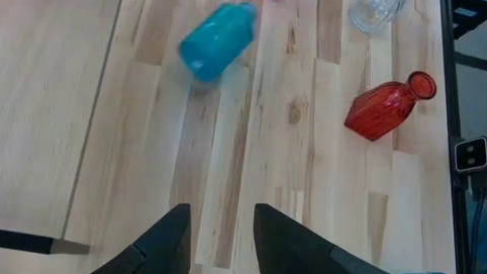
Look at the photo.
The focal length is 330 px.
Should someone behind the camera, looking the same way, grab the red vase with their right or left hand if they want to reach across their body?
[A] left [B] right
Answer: A
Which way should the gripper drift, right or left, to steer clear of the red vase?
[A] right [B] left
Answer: B
